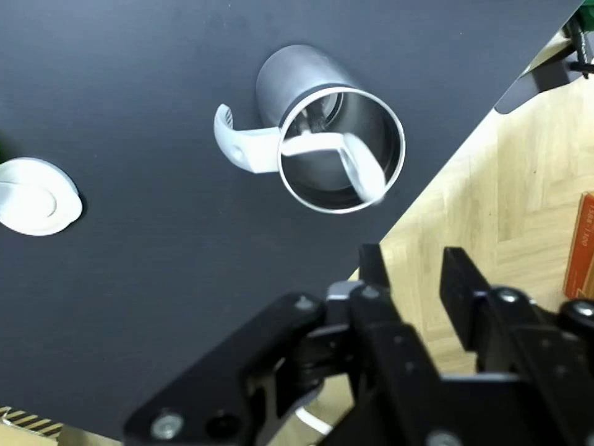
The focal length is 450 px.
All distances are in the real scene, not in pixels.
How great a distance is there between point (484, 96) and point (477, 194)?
967 millimetres

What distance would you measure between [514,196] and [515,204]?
0.091 ft

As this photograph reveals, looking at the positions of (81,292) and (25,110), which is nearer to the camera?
(25,110)

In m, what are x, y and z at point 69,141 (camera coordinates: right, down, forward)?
(-0.237, -0.085, 0.497)

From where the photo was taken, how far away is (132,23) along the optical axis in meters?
0.456

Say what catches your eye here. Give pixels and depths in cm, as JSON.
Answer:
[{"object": "matte black table", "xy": [150, 303], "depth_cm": 59.3}, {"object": "white-handled brush", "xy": [362, 166], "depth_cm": 29.6}]

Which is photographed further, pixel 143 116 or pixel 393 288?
pixel 393 288

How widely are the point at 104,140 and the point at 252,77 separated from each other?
0.171 metres

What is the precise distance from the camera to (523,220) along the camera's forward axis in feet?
4.867

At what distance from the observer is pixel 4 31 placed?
1.471 feet

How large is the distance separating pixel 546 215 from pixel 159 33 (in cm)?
142.7

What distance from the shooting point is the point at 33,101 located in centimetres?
47.7

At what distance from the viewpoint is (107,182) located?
1.706 feet

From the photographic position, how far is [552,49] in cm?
124.5

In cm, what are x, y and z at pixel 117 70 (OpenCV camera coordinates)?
(-17.9, -15.3, 47.2)

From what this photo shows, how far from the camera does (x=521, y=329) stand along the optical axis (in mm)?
101

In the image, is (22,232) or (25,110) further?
(22,232)

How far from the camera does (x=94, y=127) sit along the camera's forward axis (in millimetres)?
494
